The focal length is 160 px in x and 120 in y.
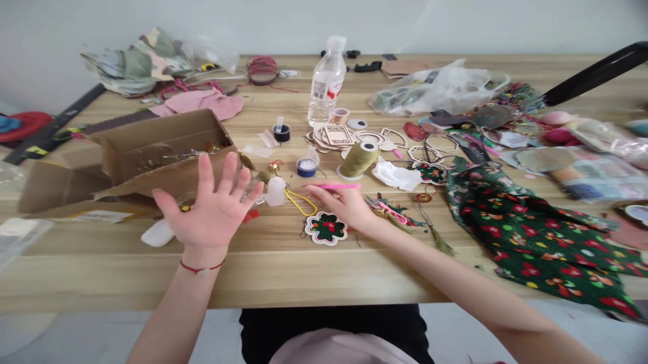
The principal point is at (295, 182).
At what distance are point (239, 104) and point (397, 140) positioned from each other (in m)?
0.492

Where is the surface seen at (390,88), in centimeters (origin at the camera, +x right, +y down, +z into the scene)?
(29.5, -38.5, 48.8)

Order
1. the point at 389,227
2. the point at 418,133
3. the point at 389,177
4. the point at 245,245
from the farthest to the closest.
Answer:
the point at 418,133 → the point at 389,177 → the point at 245,245 → the point at 389,227

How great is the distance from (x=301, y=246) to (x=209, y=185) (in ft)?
0.682

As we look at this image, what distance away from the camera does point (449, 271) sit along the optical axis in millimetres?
194

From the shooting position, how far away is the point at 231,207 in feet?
0.703

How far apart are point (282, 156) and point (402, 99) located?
416mm

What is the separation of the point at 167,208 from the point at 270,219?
0.170 m

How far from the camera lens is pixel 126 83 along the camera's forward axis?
497mm

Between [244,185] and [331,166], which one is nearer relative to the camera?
[244,185]

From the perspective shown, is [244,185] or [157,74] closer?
[244,185]

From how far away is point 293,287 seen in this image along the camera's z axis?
0.813 feet

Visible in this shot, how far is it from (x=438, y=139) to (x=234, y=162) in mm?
544

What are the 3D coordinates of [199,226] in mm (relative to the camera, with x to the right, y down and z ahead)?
(-123, 74, 204)

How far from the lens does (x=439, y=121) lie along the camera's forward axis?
1.568 feet

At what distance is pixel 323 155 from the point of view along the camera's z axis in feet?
1.317

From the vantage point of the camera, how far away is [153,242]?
28.0 cm

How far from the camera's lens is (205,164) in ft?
0.634

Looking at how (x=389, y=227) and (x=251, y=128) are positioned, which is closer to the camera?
(x=389, y=227)

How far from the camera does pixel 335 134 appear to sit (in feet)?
1.272

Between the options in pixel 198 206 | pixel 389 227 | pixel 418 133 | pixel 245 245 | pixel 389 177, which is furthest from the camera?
pixel 418 133

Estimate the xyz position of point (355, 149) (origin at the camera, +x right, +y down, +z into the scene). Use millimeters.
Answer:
(109, -81, 285)

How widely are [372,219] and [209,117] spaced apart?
34.3cm
